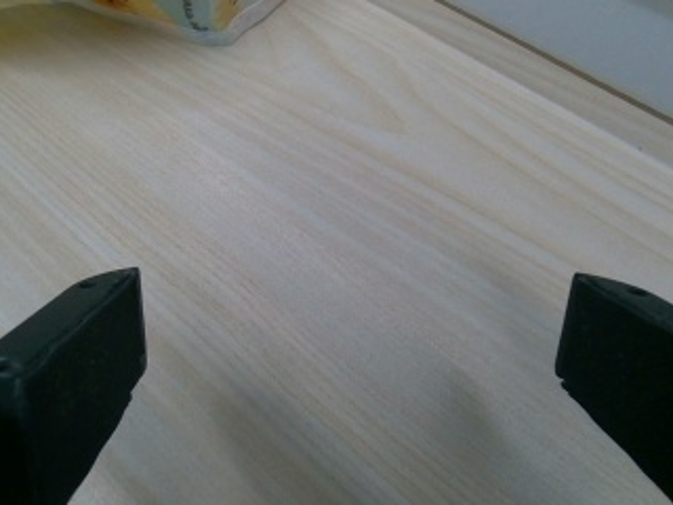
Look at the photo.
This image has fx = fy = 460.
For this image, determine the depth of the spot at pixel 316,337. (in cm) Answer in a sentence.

From where the picture was taken, the spot at pixel 316,337 is about 12.7 centimeters away.

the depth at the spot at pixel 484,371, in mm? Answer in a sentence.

The camera sees the spot at pixel 484,371 at a depth of 126 millimeters.

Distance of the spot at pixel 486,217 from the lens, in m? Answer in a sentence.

From the lens, the spot at pixel 486,217 is about 0.148 meters away.

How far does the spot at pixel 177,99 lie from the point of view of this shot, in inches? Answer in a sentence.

Relative to the camera, the spot at pixel 177,99 sits at a depth of 6.5 inches.

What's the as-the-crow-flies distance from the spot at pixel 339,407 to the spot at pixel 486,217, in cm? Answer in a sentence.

A straight line from the spot at pixel 339,407 to the spot at pixel 486,217 would be 7.5 centimeters long.

